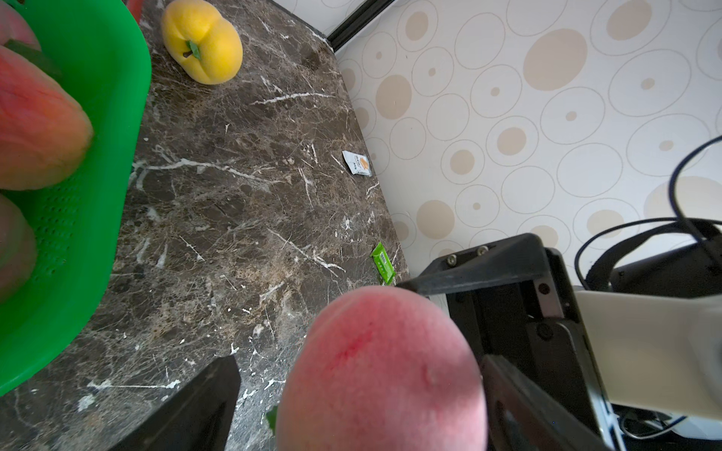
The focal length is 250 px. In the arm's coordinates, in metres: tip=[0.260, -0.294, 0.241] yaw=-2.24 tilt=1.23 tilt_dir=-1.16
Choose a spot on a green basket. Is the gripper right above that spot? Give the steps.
Green basket: at (88, 35)
Spot straight below the gripper: (358, 367)
Error right in the image ≈ -0.128 m
Error up in the image ≈ 0.204 m
Image right, in the arm's axes = (cos(yaw), sin(yaw)) = (cos(-2.24), sin(-2.24)) = (-0.620, -0.784)
Image up, in the arm's axes = (-sin(yaw), cos(yaw)) = (0.784, -0.620)
Move = error right × image right + error up × image up = -0.128 × (-0.620, -0.784) + 0.204 × (0.784, -0.620) = (0.239, -0.026) m
New position = tip + move = (0.260, -0.294) + (0.239, -0.026) = (0.499, -0.320) m
Distance to move = √(0.239² + (-0.026)²) = 0.240 m
Lined up (within 0.02 m)? 0.240 ≥ 0.02, so no
